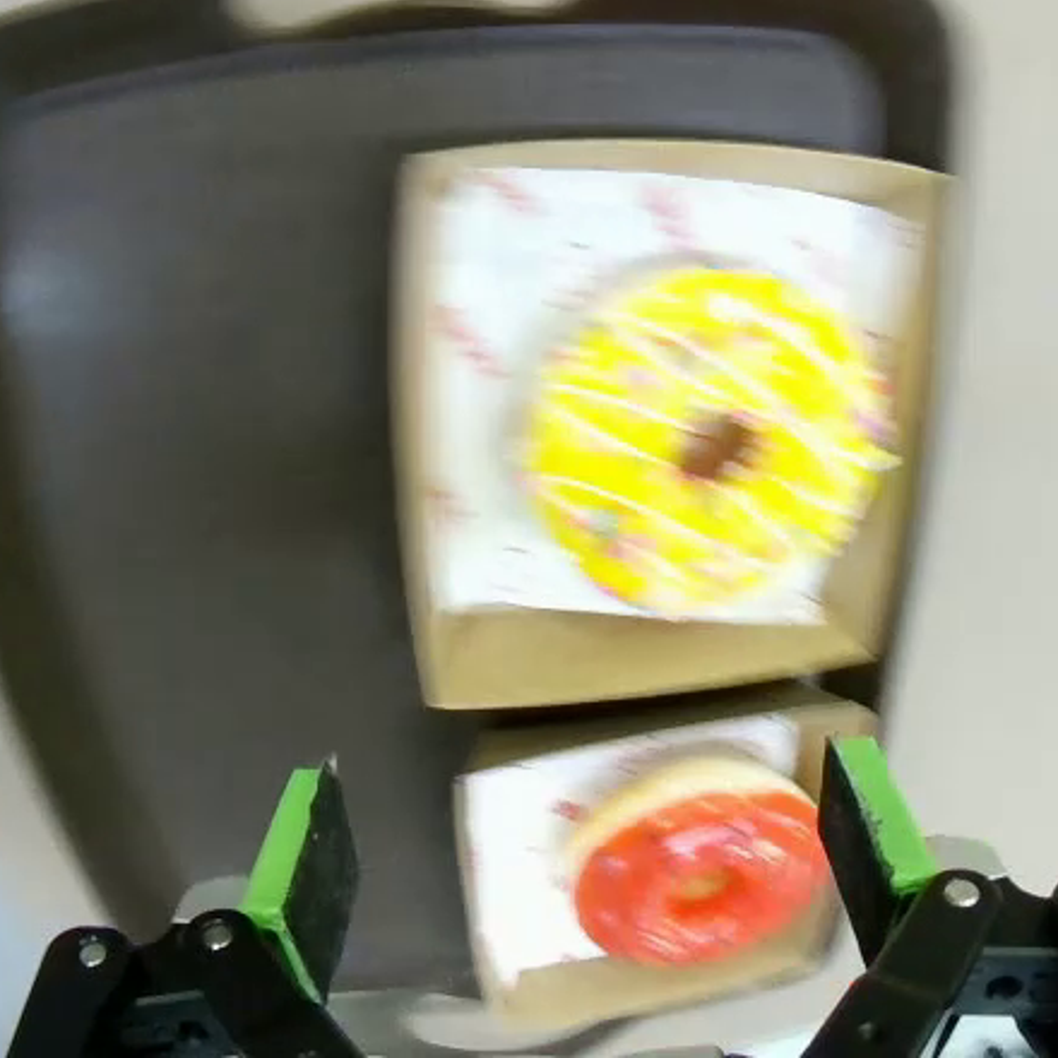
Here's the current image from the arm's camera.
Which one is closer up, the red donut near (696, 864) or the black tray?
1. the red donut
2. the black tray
2
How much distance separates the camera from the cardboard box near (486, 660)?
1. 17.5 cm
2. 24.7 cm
2
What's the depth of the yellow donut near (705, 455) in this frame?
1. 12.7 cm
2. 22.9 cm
2
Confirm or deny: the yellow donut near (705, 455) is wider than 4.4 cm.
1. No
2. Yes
2
